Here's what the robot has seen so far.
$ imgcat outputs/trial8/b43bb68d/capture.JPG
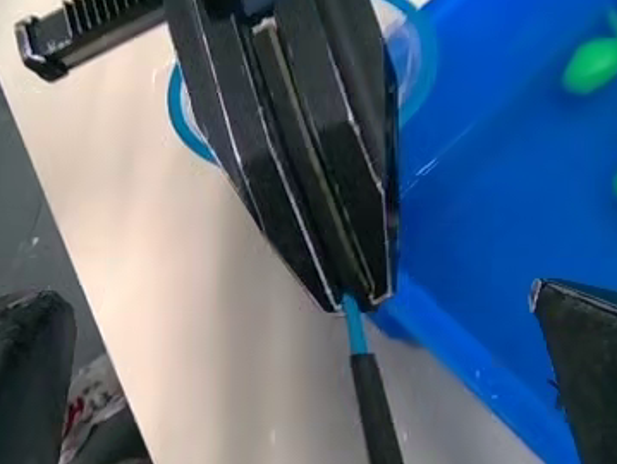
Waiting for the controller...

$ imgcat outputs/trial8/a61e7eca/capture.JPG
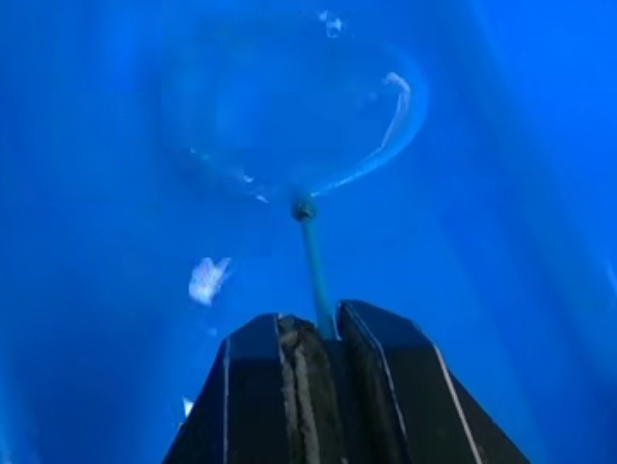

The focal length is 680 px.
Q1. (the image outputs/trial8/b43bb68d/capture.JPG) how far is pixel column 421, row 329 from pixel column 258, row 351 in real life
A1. 126 mm

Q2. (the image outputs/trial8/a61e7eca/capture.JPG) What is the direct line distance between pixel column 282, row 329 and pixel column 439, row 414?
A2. 22 mm

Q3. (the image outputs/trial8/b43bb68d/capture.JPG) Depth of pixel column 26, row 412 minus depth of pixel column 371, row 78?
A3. -43 mm

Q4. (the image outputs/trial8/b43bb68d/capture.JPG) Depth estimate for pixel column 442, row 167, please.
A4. 269 mm

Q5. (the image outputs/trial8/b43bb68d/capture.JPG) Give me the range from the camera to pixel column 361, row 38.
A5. 117 mm

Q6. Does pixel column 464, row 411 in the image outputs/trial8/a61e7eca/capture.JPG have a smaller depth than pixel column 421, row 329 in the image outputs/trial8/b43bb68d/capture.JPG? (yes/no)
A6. Yes

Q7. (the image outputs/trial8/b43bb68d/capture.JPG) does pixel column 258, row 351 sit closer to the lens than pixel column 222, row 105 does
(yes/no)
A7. No

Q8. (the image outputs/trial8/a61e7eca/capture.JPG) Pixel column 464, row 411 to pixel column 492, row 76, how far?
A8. 150 mm

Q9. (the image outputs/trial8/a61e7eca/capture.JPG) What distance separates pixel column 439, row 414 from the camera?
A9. 65 mm

